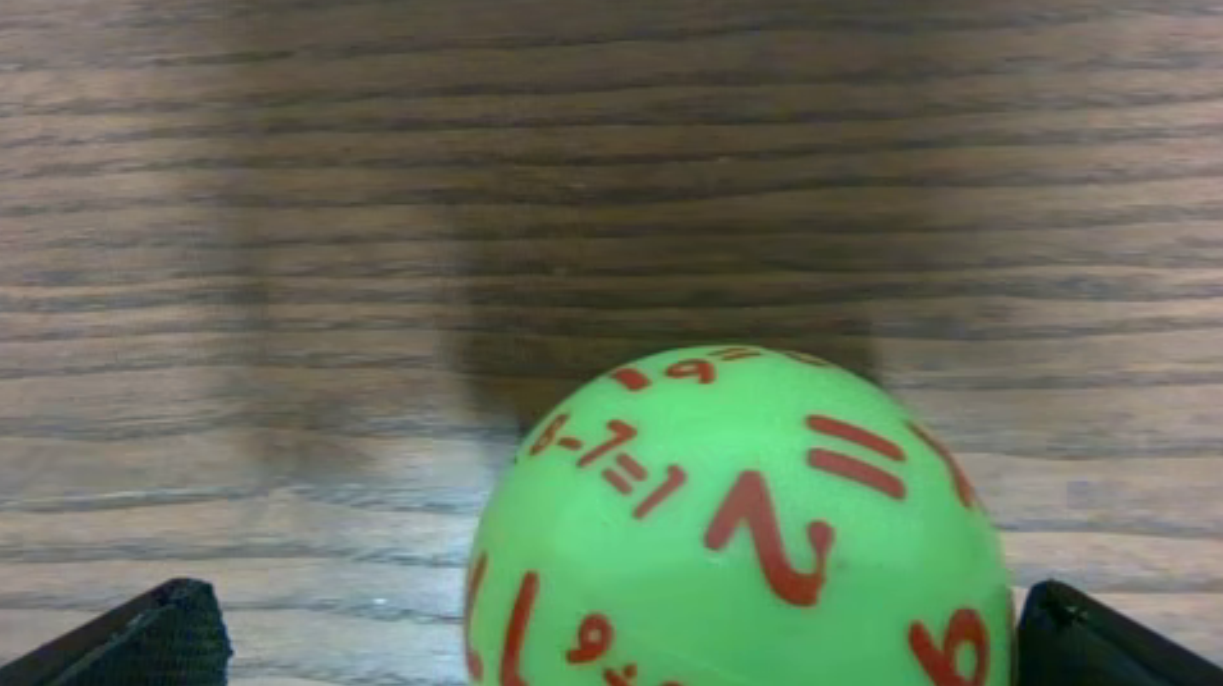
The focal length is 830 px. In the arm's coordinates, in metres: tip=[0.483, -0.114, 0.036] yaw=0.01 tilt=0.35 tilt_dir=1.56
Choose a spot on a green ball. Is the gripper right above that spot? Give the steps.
Green ball: pixel (740, 587)
Going straight down, the gripper lands at: (595, 628)
Error right in the image ~ 0.013 m
Error up in the image ~ 0.012 m
Image right, in the arm's axes = (cos(yaw), sin(yaw)) = (cos(0.01), sin(0.01)) = (1.000, 0.010)
Image up, in the arm's axes = (-sin(yaw), cos(yaw)) = (-0.010, 1.000)
Move = error right * image right + error up * image up = 0.013 * (1.000, 0.010) + 0.012 * (-0.010, 1.000) = (0.013, 0.012) m
Goal = tip + move = (0.483, -0.114) + (0.013, 0.012) = (0.496, -0.102) m
Length of the move = sqrt(0.013**2 + 0.012**2) = 0.018 m
Lined up (within 0.02 m)? 0.018 < 0.02, so yes
